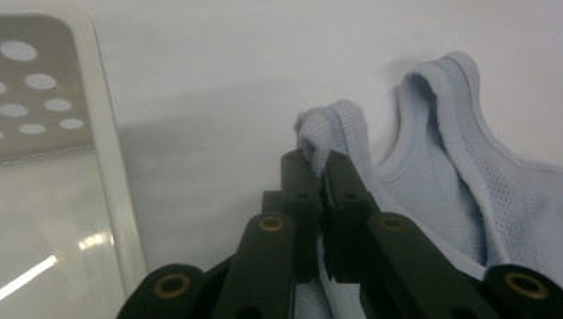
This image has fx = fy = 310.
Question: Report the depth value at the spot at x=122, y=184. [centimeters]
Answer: Roughly 8.0 cm

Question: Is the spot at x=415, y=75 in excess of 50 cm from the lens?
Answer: No

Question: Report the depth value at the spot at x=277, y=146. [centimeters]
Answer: Roughly 19.2 cm

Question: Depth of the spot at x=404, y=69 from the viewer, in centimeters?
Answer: Roughly 24.7 cm

